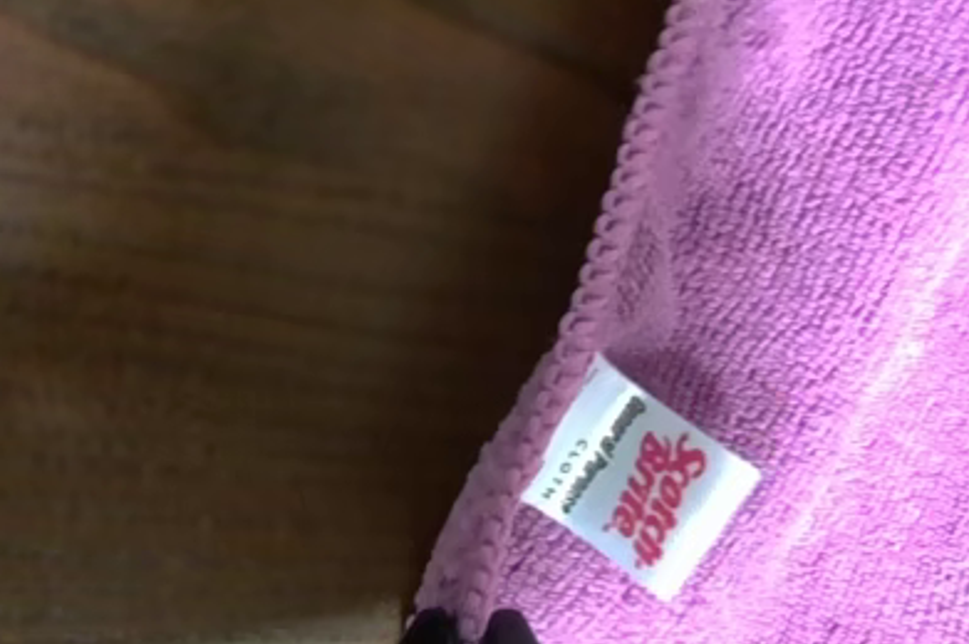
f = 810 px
The tag at (638, 484) should sit in the middle of the final image. Trimming is not allowed, only adding canvas: which side, left or right?
1. right
2. left
1
Which side of the image, right or left, is farther from the tag at (638, 484)?
1. right
2. left
2
